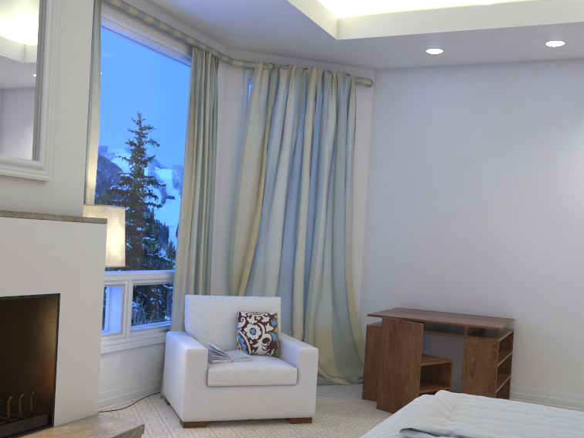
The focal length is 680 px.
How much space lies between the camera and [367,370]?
4.72m

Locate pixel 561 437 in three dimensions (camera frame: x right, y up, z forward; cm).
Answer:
(79, -64, 196)

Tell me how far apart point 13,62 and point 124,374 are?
2107 millimetres

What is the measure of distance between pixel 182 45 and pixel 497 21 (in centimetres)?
206

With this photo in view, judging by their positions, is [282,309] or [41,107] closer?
[41,107]

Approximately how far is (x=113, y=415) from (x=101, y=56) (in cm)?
211

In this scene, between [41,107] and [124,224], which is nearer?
[41,107]

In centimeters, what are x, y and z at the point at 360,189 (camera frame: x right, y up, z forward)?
(56, 24, 559)

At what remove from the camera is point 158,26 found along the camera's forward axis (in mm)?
4361

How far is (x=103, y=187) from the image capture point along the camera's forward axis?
4.16 metres

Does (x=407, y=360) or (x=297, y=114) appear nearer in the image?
(x=407, y=360)

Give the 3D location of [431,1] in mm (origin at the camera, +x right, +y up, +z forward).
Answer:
(937, 1454, 4700)

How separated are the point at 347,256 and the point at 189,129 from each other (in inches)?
64.8

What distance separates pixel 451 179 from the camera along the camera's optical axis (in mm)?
5316

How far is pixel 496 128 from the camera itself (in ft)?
17.0

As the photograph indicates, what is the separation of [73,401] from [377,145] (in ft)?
10.8

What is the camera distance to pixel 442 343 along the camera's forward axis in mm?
5270

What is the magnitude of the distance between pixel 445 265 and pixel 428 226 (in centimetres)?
33

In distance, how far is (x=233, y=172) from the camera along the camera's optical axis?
17.3 feet

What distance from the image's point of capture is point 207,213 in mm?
4901

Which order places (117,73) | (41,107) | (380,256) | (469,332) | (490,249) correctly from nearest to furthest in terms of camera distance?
(41,107)
(117,73)
(469,332)
(490,249)
(380,256)

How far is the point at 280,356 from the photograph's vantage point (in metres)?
4.28

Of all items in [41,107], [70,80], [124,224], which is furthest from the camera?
[124,224]
